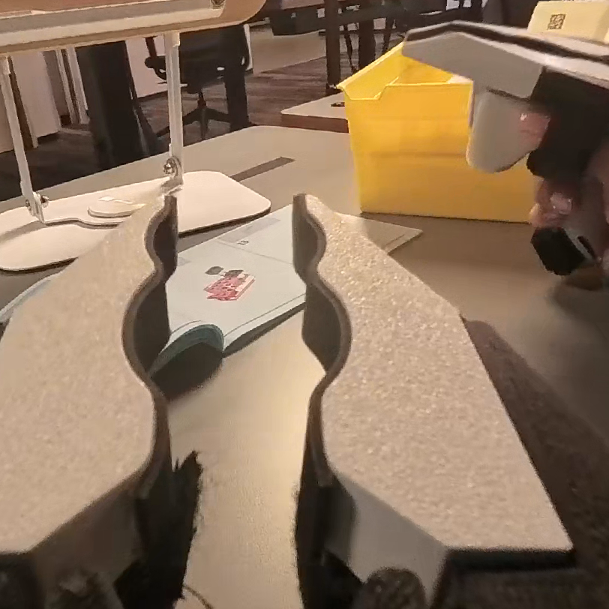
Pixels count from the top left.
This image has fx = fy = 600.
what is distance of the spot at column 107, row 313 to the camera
~9.3 centimetres.

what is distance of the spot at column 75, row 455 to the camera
~7.2 centimetres.

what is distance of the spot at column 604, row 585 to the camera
~6.7 centimetres.

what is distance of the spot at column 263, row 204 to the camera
~50.9 centimetres.

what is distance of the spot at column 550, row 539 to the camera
~7.0 centimetres.

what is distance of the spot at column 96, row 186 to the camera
~60.8 centimetres.

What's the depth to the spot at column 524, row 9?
~208.7 centimetres.

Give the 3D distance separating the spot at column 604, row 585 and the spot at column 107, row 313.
~7.2 centimetres.

